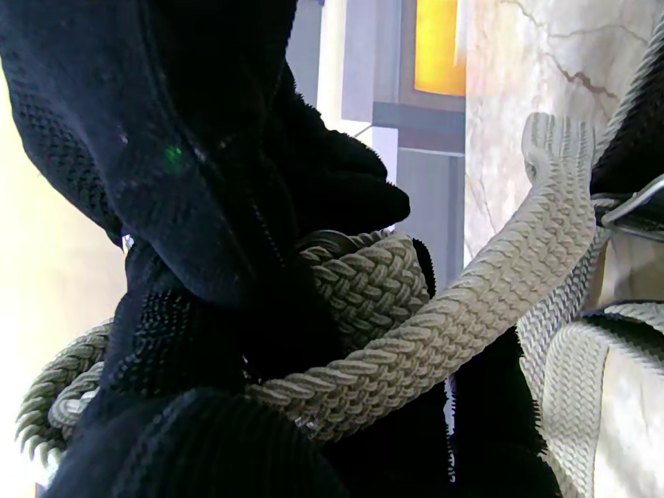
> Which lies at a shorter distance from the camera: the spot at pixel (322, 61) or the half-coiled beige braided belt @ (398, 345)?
The half-coiled beige braided belt @ (398, 345).
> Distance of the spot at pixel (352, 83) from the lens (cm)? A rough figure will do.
46 cm.
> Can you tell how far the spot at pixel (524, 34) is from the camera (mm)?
332 mm.
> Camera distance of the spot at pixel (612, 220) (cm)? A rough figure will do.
16 cm.
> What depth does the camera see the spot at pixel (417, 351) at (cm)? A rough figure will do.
8 cm.
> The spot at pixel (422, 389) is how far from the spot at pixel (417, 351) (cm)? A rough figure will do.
1 cm.
